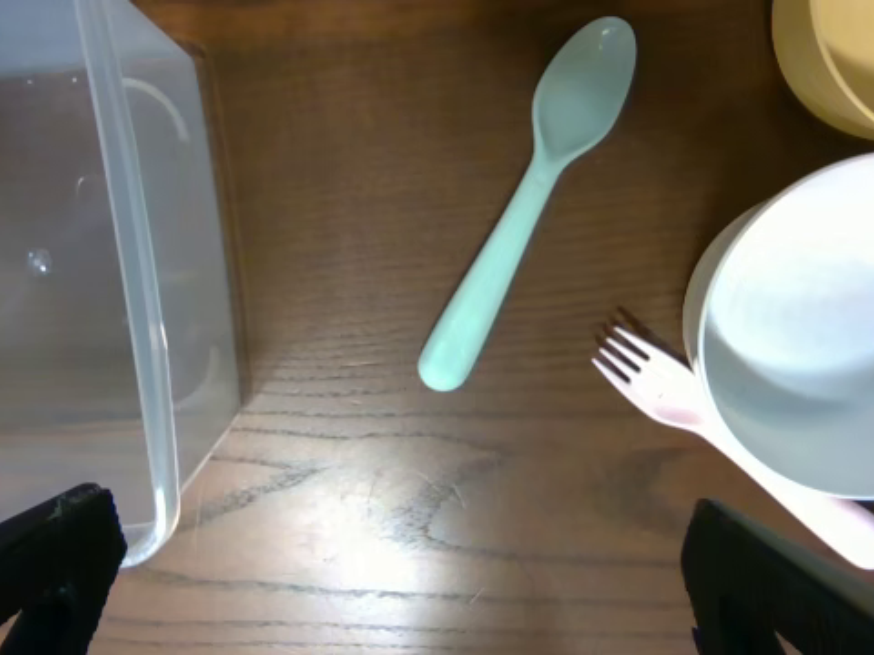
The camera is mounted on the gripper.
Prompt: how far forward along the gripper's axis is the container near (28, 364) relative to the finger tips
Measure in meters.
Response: 0.169 meters or so.

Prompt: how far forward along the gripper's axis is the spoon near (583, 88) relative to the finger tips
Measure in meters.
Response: 0.173 meters or so.

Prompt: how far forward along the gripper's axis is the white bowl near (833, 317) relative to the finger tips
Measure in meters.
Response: 0.150 meters or so.

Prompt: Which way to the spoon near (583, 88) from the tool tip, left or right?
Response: right

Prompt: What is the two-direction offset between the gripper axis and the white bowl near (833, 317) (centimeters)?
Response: It's 18.0 centimeters to the right and 2.6 centimeters down in the gripper's frame.

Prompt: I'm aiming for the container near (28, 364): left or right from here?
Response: Easy: left.

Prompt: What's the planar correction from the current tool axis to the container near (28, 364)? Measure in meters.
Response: To center the container near (28, 364) on the tool axis, the gripper moves 0.172 meters to the left and 0.060 meters down.

